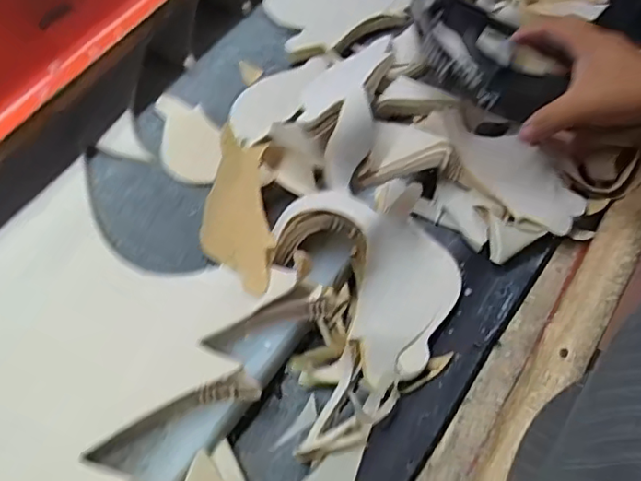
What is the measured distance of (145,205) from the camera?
0.579 metres

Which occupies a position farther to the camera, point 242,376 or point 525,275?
point 525,275

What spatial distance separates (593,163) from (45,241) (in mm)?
514

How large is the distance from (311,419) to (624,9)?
1.986 ft

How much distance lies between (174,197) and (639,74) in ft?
1.364

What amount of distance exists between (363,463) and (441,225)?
23.4 centimetres

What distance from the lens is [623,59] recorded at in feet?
1.499

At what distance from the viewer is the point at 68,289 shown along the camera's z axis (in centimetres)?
56.6

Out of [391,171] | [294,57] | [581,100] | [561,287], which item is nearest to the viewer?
[581,100]

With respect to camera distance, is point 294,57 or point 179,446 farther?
point 294,57

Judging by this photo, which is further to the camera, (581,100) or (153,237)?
(153,237)

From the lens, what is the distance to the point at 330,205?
1.643 ft

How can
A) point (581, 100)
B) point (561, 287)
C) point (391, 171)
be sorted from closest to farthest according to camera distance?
point (581, 100), point (561, 287), point (391, 171)

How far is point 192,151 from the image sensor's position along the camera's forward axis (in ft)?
1.981

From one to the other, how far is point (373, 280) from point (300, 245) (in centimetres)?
7.6

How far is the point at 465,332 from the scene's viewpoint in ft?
1.630

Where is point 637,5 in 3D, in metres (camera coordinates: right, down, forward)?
(0.380, -0.281, 0.696)

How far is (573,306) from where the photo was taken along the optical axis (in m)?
0.463

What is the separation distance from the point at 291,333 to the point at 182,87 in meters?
0.311

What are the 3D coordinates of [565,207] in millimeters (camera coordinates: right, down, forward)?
(215, -29, 514)

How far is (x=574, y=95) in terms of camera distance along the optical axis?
46.2 centimetres

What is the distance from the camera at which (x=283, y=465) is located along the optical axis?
479mm

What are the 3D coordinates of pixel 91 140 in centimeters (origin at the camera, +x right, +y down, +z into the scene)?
(-22.6, -9.9, 61.2)
